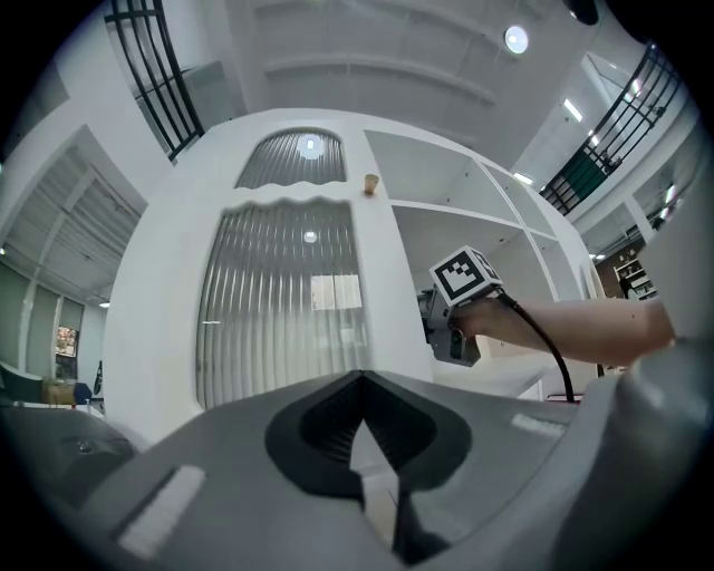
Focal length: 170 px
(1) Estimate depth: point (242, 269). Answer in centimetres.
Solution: It's about 16.1 centimetres away.
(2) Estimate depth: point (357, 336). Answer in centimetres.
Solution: It's about 15.3 centimetres away.
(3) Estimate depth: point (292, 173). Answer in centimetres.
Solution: It's about 22.5 centimetres away.
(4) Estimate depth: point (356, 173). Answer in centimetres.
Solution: It's about 23.5 centimetres away.
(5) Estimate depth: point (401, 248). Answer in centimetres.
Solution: It's about 19.4 centimetres away.
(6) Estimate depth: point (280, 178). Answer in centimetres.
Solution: It's about 21.8 centimetres away.
